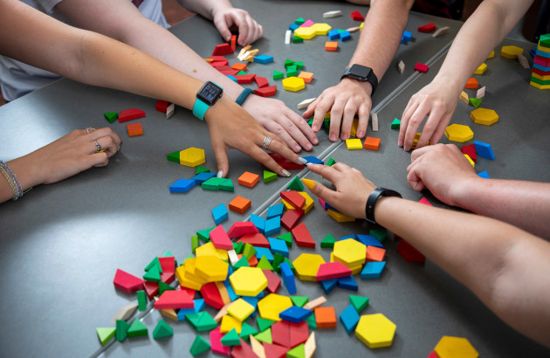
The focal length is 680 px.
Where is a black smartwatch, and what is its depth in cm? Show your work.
Pixel: (374, 201)
Edge pixels: (366, 219), (387, 189)
Apparent size = √((387 − 366)² + (219 − 189)²) = 37 px
Actual size ≈ 4.9 cm
Depth = focal length × actual size / apparent size = 680 × 4.9 / 37 = 90.1 cm
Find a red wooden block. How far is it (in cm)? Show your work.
Pixel: (174, 300)
Edge pixels: (154, 302), (192, 299)
Apparent size = √((192 − 154)² + (302 − 299)²) = 38 px
Actual size ≈ 4.6 cm
Depth = focal length × actual size / apparent size = 680 × 4.6 / 38 = 82.3 cm
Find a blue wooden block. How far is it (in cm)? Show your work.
Pixel: (288, 278)
Edge pixels: (283, 262), (293, 293)
Apparent size = √((293 − 283)² + (293 − 262)²) = 33 px
Actual size ≈ 4.1 cm
Depth = focal length × actual size / apparent size = 680 × 4.1 / 33 = 84.5 cm
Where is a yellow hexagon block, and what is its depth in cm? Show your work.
Pixel: (248, 281)
Edge pixels: (230, 281), (266, 280)
Apparent size = √((266 − 230)² + (281 − 280)²) = 36 px
Actual size ≈ 4.6 cm
Depth = focal length × actual size / apparent size = 680 × 4.6 / 36 = 86.9 cm
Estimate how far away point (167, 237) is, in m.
0.920
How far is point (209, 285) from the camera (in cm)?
85.2
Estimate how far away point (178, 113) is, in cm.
115.2
